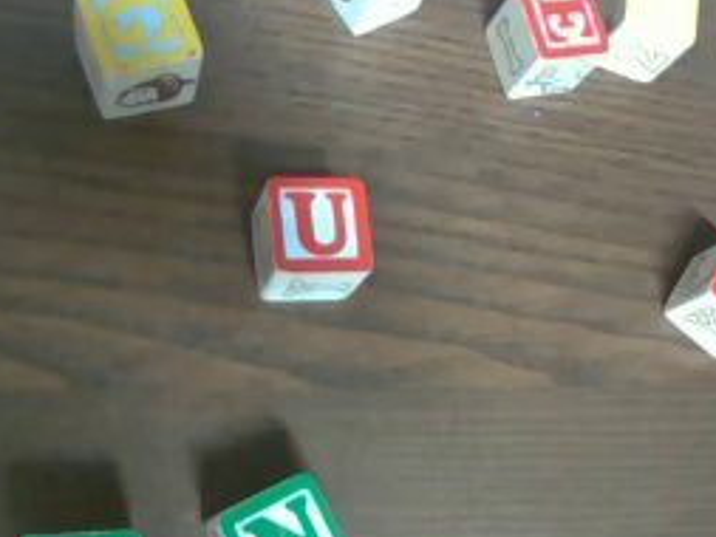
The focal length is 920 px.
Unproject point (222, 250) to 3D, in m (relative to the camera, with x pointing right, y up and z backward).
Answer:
(-0.043, 0.005, -0.302)

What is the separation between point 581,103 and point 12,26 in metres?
0.202

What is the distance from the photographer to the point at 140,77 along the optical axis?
287 millimetres

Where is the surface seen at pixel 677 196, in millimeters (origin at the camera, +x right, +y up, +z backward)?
(126, 28, -359)

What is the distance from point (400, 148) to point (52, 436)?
15.1 centimetres

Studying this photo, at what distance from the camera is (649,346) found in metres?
0.334

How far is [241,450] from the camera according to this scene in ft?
0.930

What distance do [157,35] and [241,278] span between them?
7.7 centimetres

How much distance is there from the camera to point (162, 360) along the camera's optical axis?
0.939ft

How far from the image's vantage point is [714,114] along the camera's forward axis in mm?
376

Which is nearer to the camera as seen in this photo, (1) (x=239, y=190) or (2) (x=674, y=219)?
(1) (x=239, y=190)

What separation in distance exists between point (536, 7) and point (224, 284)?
14.5 centimetres

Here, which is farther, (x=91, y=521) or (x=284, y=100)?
(x=284, y=100)

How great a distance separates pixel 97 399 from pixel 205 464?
0.037 meters

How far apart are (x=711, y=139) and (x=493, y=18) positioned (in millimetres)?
105

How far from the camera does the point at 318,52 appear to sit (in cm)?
33.5

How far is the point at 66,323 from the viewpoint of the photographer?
0.282 m

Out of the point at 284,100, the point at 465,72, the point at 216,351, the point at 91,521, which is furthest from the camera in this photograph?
the point at 465,72

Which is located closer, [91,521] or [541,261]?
[91,521]

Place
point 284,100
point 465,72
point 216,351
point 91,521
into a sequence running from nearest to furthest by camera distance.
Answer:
point 91,521 → point 216,351 → point 284,100 → point 465,72

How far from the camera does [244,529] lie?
0.247m

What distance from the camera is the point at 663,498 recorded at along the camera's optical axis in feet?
1.037

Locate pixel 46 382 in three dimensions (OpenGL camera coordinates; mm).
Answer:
(-91, -34, -275)
